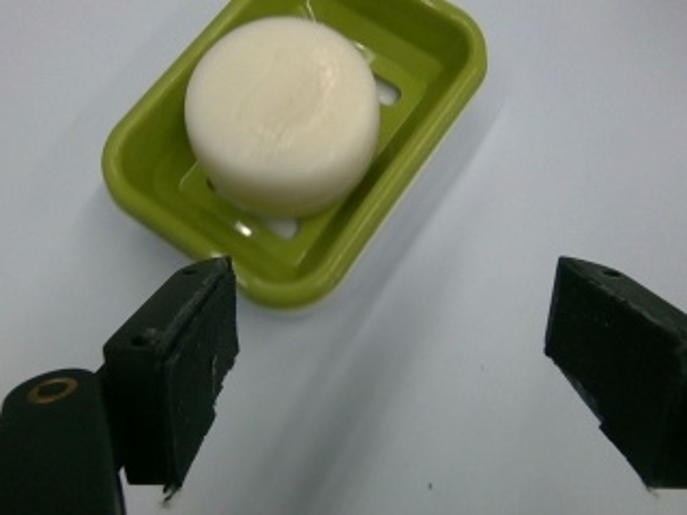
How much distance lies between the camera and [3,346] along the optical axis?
0.573 ft

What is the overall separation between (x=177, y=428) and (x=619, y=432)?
71mm

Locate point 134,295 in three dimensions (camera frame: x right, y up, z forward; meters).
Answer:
(-0.081, -0.015, 0.180)

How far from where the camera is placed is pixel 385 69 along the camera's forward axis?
193mm

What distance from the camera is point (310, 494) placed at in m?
0.163

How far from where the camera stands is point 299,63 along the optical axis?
151mm

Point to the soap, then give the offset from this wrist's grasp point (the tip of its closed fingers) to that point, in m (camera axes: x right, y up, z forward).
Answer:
[286,110], offset (-0.030, 0.053, 0.034)

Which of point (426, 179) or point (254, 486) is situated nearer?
point (254, 486)

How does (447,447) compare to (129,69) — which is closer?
(447,447)

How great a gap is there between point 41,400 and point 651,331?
0.285ft

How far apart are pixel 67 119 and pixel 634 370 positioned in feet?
0.730

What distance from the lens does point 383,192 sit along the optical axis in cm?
15.5

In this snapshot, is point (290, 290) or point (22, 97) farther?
point (22, 97)

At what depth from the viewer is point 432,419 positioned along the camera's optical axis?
169mm

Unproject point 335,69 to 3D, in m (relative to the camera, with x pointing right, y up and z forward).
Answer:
(-0.002, 0.061, 0.152)

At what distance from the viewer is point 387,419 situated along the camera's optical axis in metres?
0.169

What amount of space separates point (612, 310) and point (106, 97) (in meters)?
0.211

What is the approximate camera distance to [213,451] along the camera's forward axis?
6.54 inches
